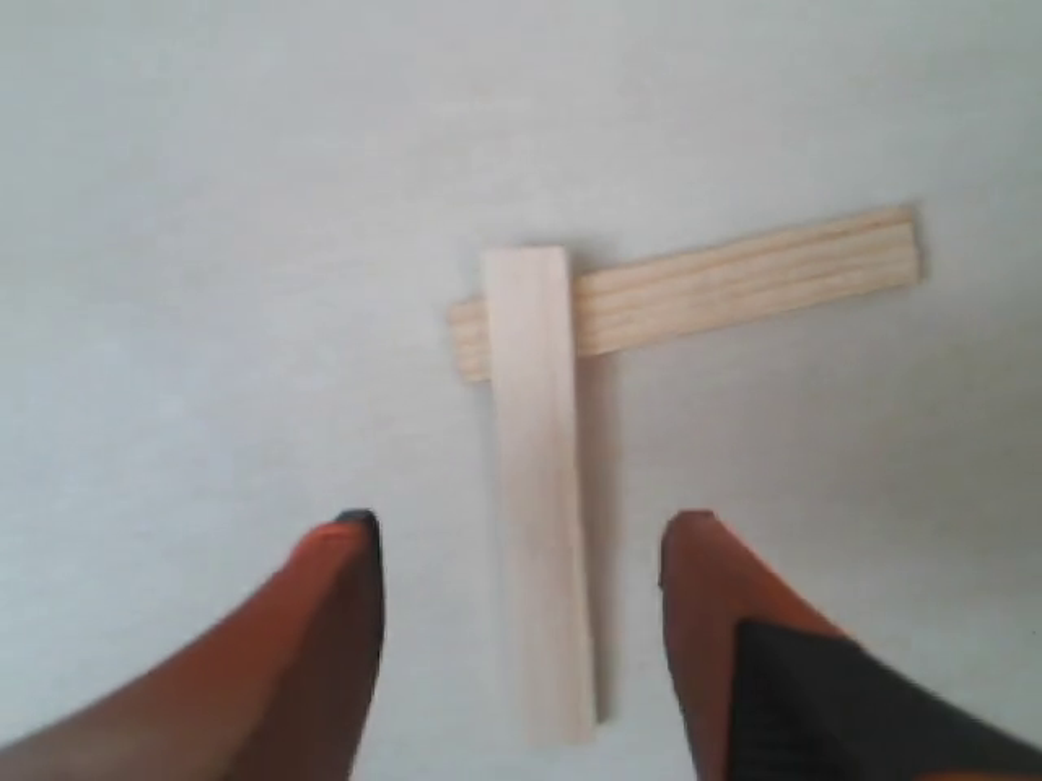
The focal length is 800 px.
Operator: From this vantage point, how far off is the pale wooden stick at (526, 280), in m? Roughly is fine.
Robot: 0.20 m
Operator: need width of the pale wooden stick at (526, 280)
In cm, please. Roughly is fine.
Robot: 2 cm
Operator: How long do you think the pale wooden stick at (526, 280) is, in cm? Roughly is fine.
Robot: 12 cm
